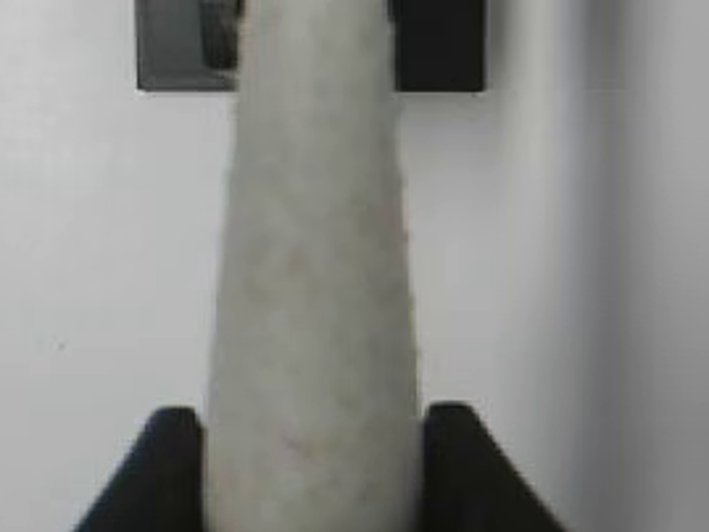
(1) How far from the camera would you say pixel (304, 430) is in centimeters?
Solution: 9.3
(2) how far between pixel (689, 209) and pixel (304, 430)
Give it in centimeters.
Solution: 21.8
(3) How far does the camera sit from pixel (689, 209) in centimeters?
Solution: 29.5
(4) Which one is more in the foreground, pixel (135, 280) or pixel (465, 525)?
Solution: pixel (465, 525)
(5) Please tell me the depth of pixel (689, 275) as seen from the camera. Give it in centimeters.
Solution: 29.7
(6) What is the Euclidean distance between pixel (96, 438) and pixel (135, 280) in centimeters?
Solution: 3.9
